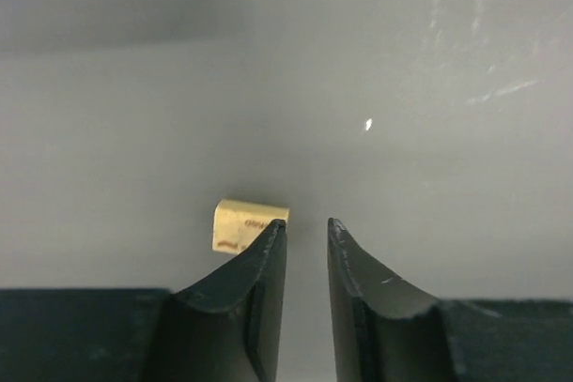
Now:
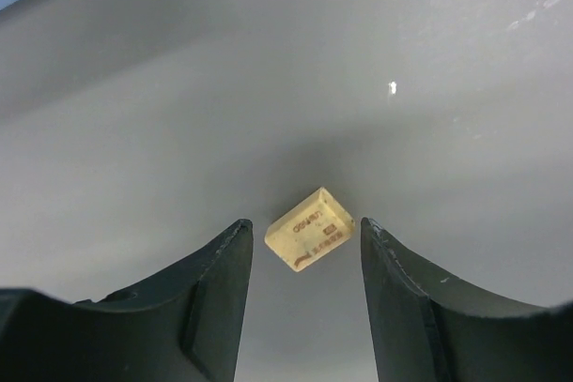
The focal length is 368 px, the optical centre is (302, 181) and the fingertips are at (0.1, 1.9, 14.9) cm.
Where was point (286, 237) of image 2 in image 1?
[234, 221]
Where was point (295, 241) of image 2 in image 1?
[237, 229]
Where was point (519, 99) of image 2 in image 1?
[464, 162]
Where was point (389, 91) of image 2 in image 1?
[364, 127]
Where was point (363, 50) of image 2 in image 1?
[351, 87]
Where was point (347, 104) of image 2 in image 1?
[326, 127]
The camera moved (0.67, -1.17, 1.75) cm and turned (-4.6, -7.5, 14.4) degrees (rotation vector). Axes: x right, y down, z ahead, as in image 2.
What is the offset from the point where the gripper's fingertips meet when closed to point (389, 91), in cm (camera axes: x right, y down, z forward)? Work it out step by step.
Same point in image 1: (364, 127)
Lens distortion: small
Corrected for the turn = (364, 127) rotated by (4.6, 7.5, -14.4) degrees = (396, 74)
Disparity in y = 74 − 91 = -17 px
Pixels from centre = 74 − 181 = -107 px
Depth = (focal length × move down − pixels from centre × move ahead) / disparity = (368 × (-1.17) − (-107) × 1.75) / (-17) = (-430.56 − (-187.25)) / (-17) = -243.31 / (-17) = 14.3 cm
Right of the camera = (x − centre x) × depth / focal length = (389 − 302) × 14.3 / 368 = 3.4 cm
Down from the camera = (y − centre y) × depth / focal length = (91 − 181) × 14.3 / 368 = -3.5 cm
From the fingertips = (right, down, depth) − fingertips = (3.4, -3.5, 14.3) − (0.1, 1.9, 14.9) = (3.3, -5.4, -0.6) cm
Between the fingers? no
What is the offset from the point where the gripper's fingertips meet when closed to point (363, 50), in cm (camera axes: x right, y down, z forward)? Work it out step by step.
Same point in image 1: (351, 87)
Lens distortion: small
Corrected for the turn = (351, 87) rotated by (4.6, 7.5, -14.4) degrees = (372, 37)
Disparity in y = 37 − 50 = -13 px
Pixels from centre = 37 − 181 = -144 px
Depth = (focal length × move down − pixels from centre × move ahead) / disparity = (368 × (-1.17) − (-144) × 1.75) / (-13) = (-430.56 − (-252)) / (-13) = -178.56 / (-13) = 13.7 cm
Right of the camera = (x − centre x) × depth / focal length = (363 − 302) × 13.7 / 368 = 2.3 cm
Down from the camera = (y − centre y) × depth / focal length = (50 − 181) × 13.7 / 368 = -4.9 cm
From the fingertips = (right, down, depth) − fingertips = (2.3, -4.9, 13.7) − (0.1, 1.9, 14.9) = (2.2, -6.8, -1.2) cm
Between the fingers? no
